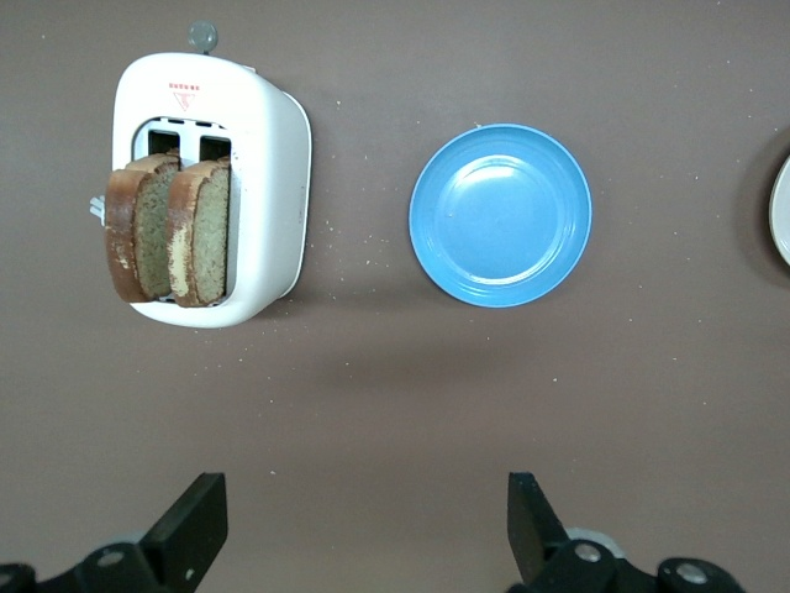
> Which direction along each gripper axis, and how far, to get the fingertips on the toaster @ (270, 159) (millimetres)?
Move 95 mm to the left, 158 mm up and 239 mm forward.
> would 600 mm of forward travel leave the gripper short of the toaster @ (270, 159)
No.
